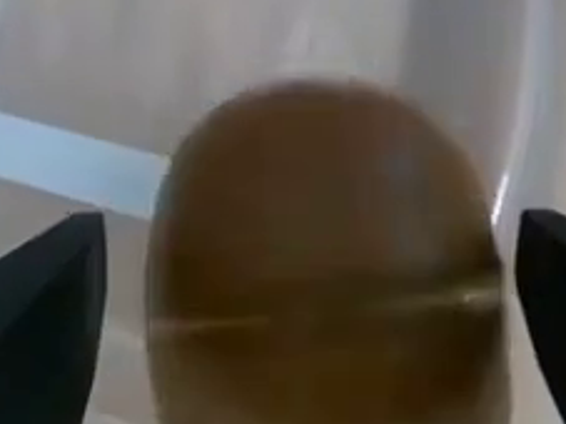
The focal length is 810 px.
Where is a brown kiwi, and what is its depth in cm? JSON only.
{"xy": [325, 345], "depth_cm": 10.4}
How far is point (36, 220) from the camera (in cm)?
15.9
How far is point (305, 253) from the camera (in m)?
0.107
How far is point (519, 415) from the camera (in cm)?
14.2
